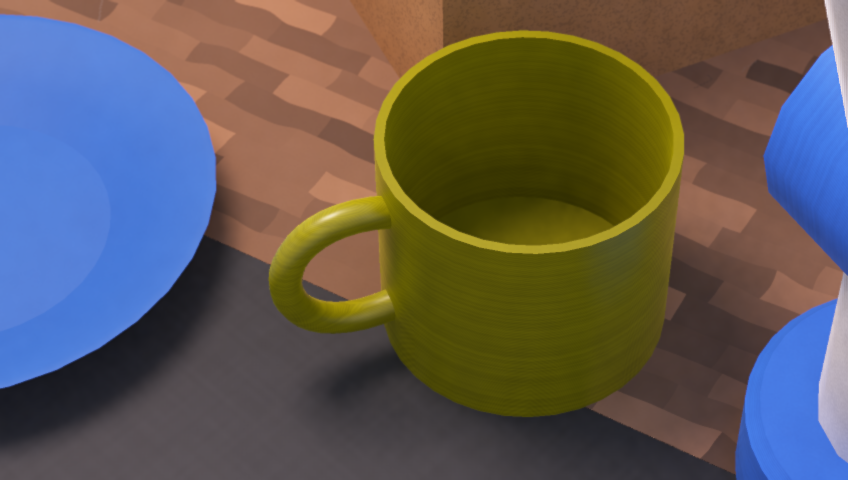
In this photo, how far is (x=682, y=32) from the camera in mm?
700

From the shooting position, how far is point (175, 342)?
0.635m

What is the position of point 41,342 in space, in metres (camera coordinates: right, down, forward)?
(-0.118, 0.032, 0.619)

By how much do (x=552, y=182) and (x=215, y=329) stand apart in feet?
0.395

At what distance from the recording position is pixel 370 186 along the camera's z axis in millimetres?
678

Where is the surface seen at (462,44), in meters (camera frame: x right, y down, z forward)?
(0.012, -0.060, 0.612)

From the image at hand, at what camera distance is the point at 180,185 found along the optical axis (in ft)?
2.153

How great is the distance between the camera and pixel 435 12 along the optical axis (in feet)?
2.128

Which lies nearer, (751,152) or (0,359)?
(0,359)

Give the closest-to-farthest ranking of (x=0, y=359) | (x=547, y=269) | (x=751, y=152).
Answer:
(x=547, y=269), (x=0, y=359), (x=751, y=152)

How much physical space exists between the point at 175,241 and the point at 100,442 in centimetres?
7.0

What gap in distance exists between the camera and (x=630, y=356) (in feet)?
2.007

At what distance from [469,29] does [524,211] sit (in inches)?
2.47

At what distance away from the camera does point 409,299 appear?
0.598 m

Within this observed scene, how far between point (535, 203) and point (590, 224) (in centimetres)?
2.0

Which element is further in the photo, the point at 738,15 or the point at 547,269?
the point at 738,15

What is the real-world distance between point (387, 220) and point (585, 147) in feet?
0.294

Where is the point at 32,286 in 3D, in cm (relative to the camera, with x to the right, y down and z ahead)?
(-12.6, 1.5, 64.6)

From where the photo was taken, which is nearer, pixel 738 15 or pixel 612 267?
pixel 612 267

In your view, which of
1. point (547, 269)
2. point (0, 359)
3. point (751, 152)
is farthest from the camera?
point (751, 152)

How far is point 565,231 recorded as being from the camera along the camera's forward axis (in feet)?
2.157

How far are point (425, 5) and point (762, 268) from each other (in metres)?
0.139

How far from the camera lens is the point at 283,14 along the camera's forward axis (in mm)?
735
